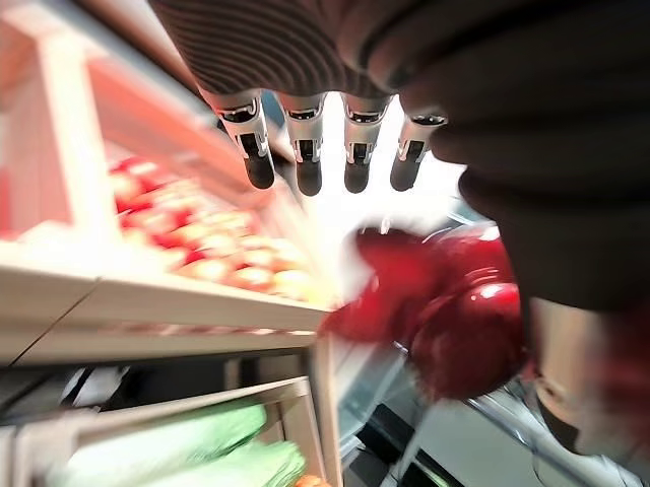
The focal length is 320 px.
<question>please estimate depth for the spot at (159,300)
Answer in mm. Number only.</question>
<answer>275</answer>
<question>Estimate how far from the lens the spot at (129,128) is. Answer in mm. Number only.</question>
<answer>483</answer>
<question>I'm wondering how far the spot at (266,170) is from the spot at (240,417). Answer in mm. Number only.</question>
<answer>426</answer>
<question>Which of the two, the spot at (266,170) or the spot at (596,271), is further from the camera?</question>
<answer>spot at (266,170)</answer>
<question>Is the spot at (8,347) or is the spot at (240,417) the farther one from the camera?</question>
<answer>spot at (240,417)</answer>
